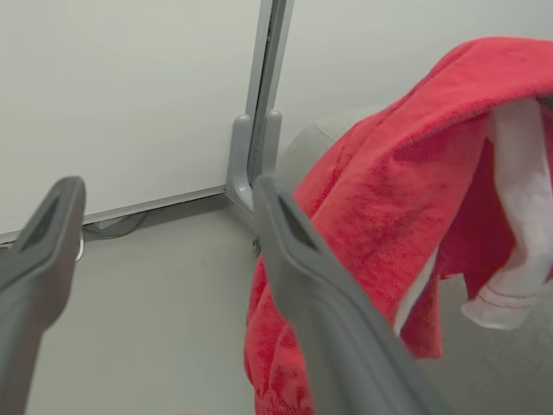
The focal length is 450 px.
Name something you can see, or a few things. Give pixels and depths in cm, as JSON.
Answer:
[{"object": "clothing", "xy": [401, 153], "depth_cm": 15.8}]

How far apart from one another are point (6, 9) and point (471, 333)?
0.678 m

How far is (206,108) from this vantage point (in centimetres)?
83.8

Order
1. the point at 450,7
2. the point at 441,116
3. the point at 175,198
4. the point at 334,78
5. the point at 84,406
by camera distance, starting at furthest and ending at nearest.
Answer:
the point at 450,7 → the point at 334,78 → the point at 175,198 → the point at 84,406 → the point at 441,116

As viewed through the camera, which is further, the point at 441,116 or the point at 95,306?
the point at 95,306

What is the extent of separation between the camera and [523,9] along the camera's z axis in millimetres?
1284

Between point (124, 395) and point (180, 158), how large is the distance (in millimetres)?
437

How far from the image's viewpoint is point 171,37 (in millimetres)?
712

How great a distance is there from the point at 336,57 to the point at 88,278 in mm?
681

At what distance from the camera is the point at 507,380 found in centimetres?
44.9

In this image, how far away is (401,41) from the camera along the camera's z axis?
106.5 centimetres

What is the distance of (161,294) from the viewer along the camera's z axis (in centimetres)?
78.1

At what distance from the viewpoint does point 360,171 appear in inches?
6.33

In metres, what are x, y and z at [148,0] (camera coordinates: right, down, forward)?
(-0.198, -0.330, 0.655)

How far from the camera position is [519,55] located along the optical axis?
17.1 centimetres

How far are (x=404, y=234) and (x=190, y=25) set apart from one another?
66.7 cm

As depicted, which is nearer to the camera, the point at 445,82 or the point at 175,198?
the point at 445,82

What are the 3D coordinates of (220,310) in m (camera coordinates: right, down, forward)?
(-0.097, 0.176, 0.782)
